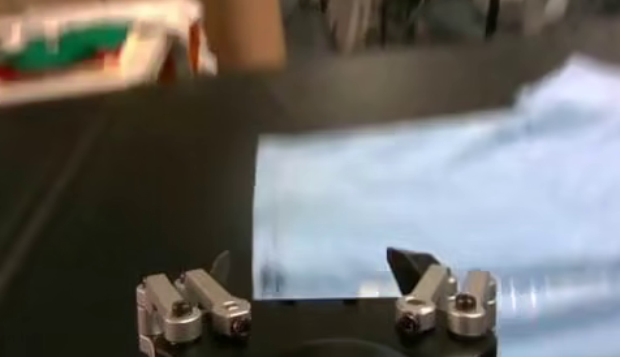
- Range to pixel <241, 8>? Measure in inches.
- Roughly 69 inches from the viewpoint.
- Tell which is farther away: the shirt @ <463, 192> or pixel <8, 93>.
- Pixel <8, 93> is farther.
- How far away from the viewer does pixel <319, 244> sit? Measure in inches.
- It's roughly 15 inches from the lens.
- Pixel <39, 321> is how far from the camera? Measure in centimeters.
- 33 centimeters or so.
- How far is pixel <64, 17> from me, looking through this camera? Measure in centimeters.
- 85 centimeters.
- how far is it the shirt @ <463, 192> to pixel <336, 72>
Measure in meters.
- About 0.31 meters.
